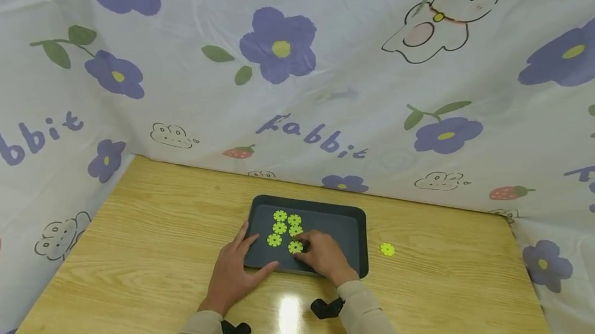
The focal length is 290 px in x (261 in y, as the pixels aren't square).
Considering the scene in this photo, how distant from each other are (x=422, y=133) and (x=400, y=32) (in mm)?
218

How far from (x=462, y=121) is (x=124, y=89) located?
24.16 inches

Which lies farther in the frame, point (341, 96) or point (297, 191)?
point (297, 191)

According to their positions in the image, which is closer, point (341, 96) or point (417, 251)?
point (341, 96)

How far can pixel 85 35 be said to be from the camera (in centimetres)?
45.0

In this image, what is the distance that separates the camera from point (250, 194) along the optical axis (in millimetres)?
708

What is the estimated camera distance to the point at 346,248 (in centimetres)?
65.7

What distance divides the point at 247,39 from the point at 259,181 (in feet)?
1.34

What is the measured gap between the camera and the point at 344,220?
2.358ft

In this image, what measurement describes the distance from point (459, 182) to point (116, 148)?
0.80 meters

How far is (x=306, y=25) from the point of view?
14.88 inches

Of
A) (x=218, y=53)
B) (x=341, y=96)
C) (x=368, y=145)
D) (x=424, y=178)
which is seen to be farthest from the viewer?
(x=424, y=178)

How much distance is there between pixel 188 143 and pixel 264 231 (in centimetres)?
28.0

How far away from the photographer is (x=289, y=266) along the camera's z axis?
610 mm

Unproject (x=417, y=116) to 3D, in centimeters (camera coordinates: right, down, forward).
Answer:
(19.9, -9.4, 48.3)

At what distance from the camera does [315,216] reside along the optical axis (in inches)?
27.81

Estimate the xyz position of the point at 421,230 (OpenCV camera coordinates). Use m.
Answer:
(0.304, 0.173, 0.711)

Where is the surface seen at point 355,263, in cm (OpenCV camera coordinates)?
(12.6, 23.3, 62.7)

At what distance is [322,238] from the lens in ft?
1.84

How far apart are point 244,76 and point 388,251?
515 mm

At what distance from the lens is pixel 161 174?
0.73 m

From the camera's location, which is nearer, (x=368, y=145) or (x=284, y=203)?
(x=368, y=145)

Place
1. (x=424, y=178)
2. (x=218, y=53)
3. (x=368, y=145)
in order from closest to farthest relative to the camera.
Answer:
(x=218, y=53) → (x=368, y=145) → (x=424, y=178)
